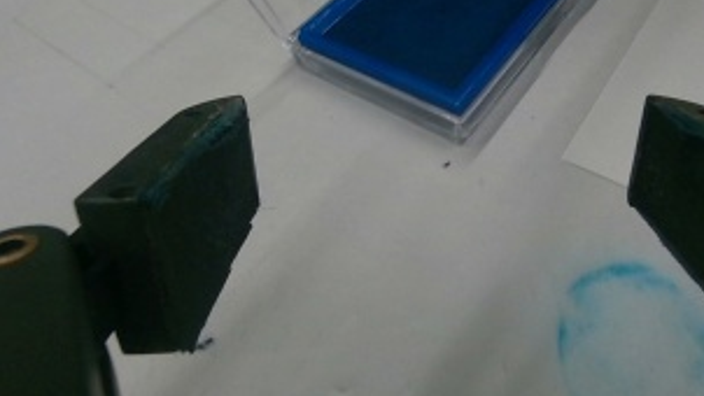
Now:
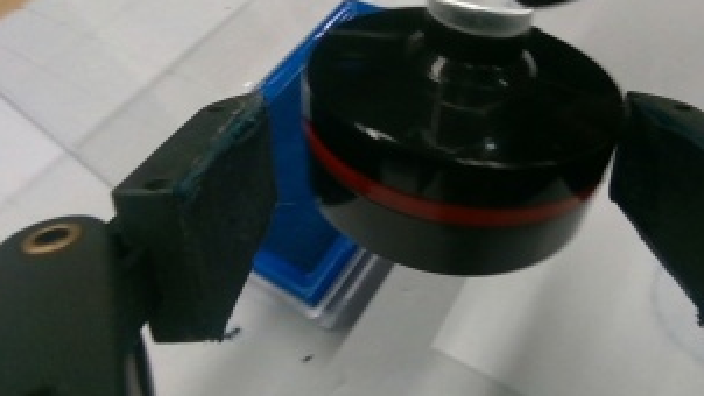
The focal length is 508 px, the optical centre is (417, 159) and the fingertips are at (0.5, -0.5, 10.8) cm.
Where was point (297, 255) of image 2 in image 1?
[441, 73]
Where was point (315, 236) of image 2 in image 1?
[461, 56]
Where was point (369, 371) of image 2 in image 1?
[503, 177]
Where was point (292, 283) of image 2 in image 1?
[437, 94]
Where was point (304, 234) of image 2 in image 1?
[449, 54]
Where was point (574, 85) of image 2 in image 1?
out of view
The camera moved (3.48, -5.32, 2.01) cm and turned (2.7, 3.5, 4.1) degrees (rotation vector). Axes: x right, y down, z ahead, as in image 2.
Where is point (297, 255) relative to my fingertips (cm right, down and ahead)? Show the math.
Same point in image 1: (441, 73)
Lens distortion: small
Without the rotation = (441, 73) rotated by (-2.7, -3.5, -4.1) degrees = (405, 97)
Shift in y = 97 - 255 = -158 px
Pixels from centre = 97 - 159 = -62 px
Depth = (focal length * move down - pixels from centre * move ahead) / shift = (508 * (-5.32) - (-62) * 2.01) / (-158) = (-2702.56 - (-124.62)) / (-158) = -2577.94 / (-158) = 16.3 cm
Right of the camera = (x - centre x) * depth / focal length = (297 - 417) * 16.3 / 508 = -3.9 cm
Down from the camera = (y - centre y) * depth / focal length = (255 - 159) * 16.3 / 508 = 3.1 cm
From the fingertips = (right, down, depth) - fingertips = (-3.9, 3.1, 16.3) - (0.5, -0.5, 10.8) = (-4.4, 3.6, 5.5) cm
Between the fingers? no
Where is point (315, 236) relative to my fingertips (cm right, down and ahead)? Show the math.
Same point in image 1: (461, 56)
Lens distortion: small
Without the rotation = (461, 56) rotated by (-2.7, -3.5, -4.1) degrees = (423, 79)
Shift in y = 79 - 236 = -157 px
Pixels from centre = 79 - 159 = -80 px
Depth = (focal length * move down - pixels from centre * move ahead) / shift = (508 * (-5.32) - (-80) * 2.01) / (-157) = (-2702.56 - (-160.8)) / (-157) = -2541.76 / (-157) = 16.2 cm
Right of the camera = (x - centre x) * depth / focal length = (315 - 417) * 16.2 / 508 = -3.3 cm
Down from the camera = (y - centre y) * depth / focal length = (236 - 159) * 16.2 / 508 = 2.5 cm
From the fingertips = (right, down, depth) - fingertips = (-3.3, 2.5, 16.2) - (0.5, -0.5, 10.8) = (-3.8, 3.0, 5.4) cm
Between the fingers? no
